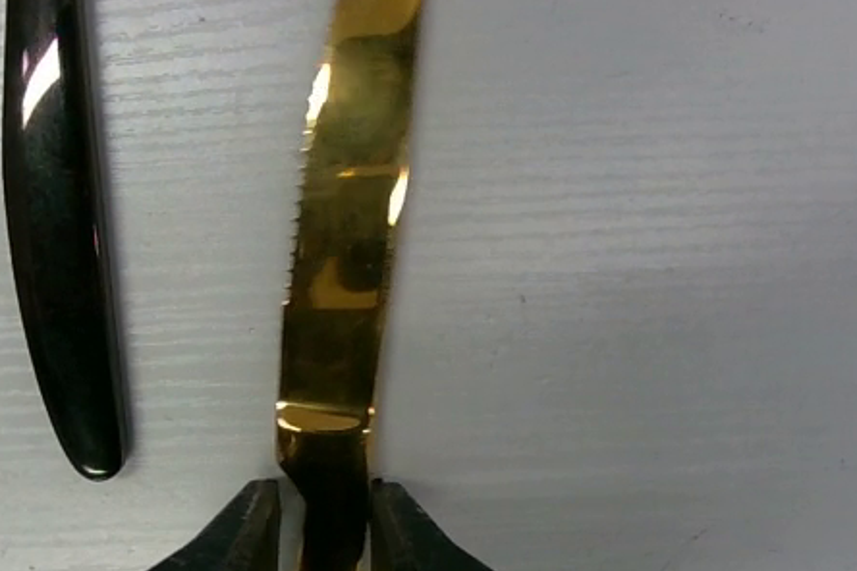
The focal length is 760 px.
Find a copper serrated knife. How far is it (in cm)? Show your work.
Location: (356, 178)
Edge pixels: (280, 387), (372, 397)
Size in the image = sqrt((372 - 280)**2 + (397 - 387)**2) = 93 px
Real size ~ 1.8 cm
Depth = focal length * real size / size in the image = 760 * 1.8 / 93 = 14.7 cm
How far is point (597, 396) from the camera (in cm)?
14.4
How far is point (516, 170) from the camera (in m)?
0.136
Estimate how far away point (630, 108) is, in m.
0.133
